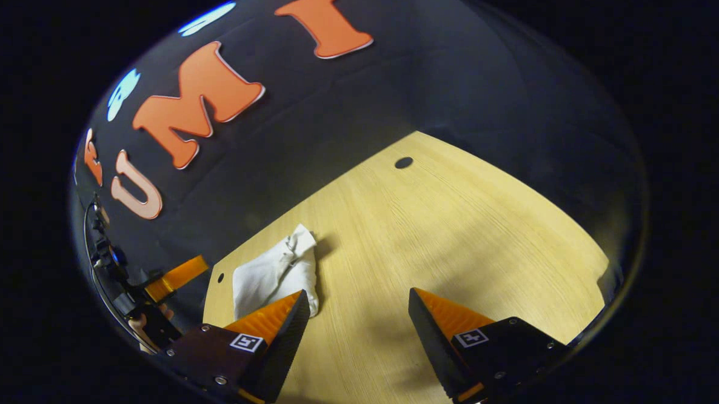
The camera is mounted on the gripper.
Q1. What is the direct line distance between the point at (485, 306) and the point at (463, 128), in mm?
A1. 636 millimetres

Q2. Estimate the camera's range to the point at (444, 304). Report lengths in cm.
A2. 10.7 centimetres

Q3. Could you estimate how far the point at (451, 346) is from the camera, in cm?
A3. 6.1 centimetres

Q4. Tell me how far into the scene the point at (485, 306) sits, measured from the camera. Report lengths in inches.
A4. 7.4 inches

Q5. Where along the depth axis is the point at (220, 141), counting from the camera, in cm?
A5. 42.6 centimetres

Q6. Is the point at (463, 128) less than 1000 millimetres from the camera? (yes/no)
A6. yes

